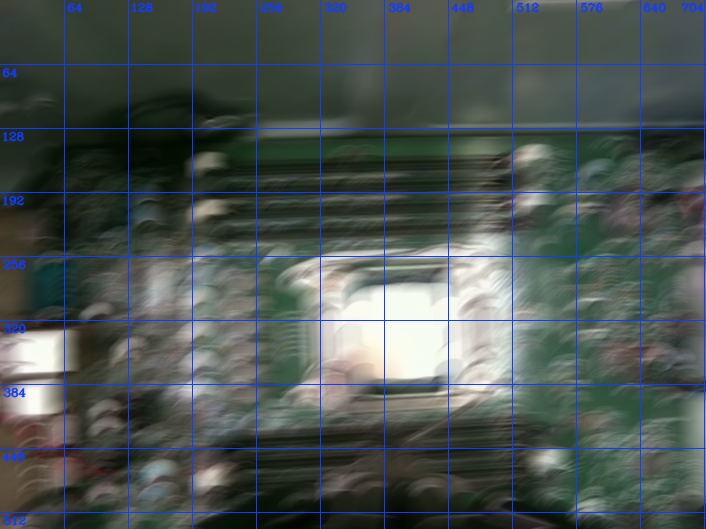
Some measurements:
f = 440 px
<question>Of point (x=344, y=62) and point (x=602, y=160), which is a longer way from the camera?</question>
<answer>point (x=602, y=160)</answer>
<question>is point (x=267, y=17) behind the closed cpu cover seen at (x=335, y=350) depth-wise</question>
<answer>no</answer>
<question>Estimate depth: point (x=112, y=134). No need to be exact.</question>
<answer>170 millimetres</answer>
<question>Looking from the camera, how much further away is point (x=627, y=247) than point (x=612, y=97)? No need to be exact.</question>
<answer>40 millimetres</answer>
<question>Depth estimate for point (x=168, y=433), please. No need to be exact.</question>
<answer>200 millimetres</answer>
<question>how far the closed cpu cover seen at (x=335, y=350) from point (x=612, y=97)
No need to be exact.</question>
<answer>156 millimetres</answer>
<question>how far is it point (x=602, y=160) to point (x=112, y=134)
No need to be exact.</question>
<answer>222 millimetres</answer>
